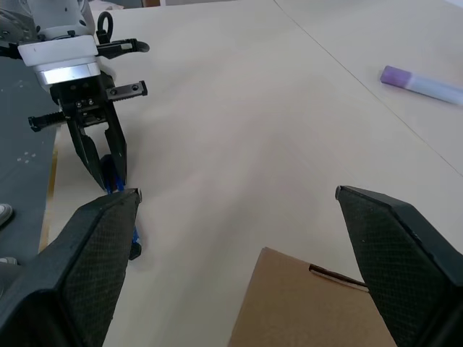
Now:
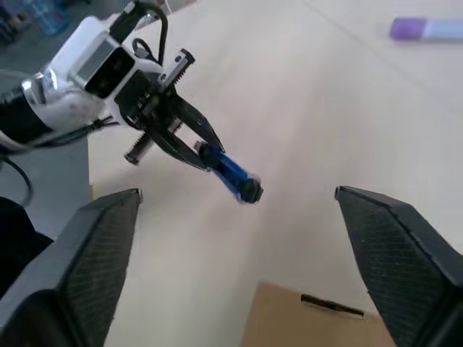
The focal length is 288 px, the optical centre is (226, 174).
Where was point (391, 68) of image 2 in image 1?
[380, 104]
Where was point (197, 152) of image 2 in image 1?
moved
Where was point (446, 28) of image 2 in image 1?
[425, 85]
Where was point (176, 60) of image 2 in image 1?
moved
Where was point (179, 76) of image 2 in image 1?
moved
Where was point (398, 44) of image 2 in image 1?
[387, 87]
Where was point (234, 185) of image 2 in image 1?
moved
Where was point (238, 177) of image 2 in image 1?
moved
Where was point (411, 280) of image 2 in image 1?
on the gripper
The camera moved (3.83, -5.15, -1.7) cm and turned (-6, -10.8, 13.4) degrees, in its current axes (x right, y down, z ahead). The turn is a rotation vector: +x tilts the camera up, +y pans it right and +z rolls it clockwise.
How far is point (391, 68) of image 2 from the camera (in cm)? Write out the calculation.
Match in image 1: (380, 104)
Lens distortion: small
With the camera's turn undone = (380, 104) rotated by (6, 10.8, -13.4) degrees = (438, 12)
Shift in y = 12 - 68 = -56 px
Pixels from centre = 12 - 174 = -162 px
Depth = (focal length × move down - pixels from centre × move ahead) / shift = (288 × (-5.15) - (-162) × (-1.7)) / (-56) = (-1483.2 - 275.4) / (-56) = -1758.6 / (-56) = 31.4 cm
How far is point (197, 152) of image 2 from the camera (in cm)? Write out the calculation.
Match in image 1: it moved, so can't triangulate
Depth by eye ≈ 23.5 cm
